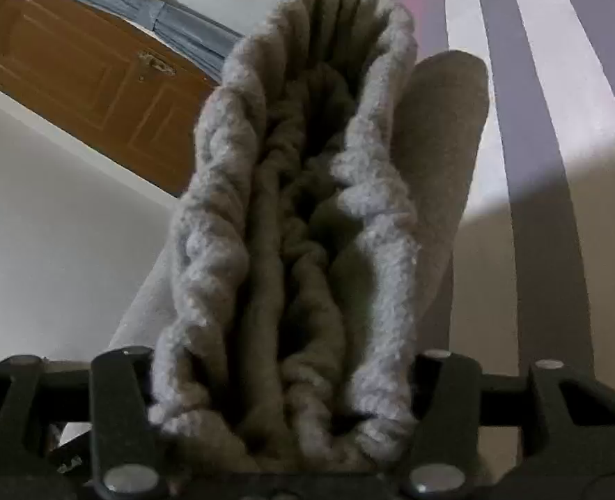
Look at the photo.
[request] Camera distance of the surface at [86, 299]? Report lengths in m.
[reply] Depth: 2.459 meters.
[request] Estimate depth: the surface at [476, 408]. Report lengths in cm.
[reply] That's 7.8 centimeters.
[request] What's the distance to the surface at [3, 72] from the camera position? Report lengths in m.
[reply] Roughly 2.394 meters.
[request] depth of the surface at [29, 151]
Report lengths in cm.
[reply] Around 259.5 centimeters.
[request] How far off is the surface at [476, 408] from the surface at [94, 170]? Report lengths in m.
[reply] It's about 3.025 meters.
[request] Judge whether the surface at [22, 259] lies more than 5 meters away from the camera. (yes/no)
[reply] no
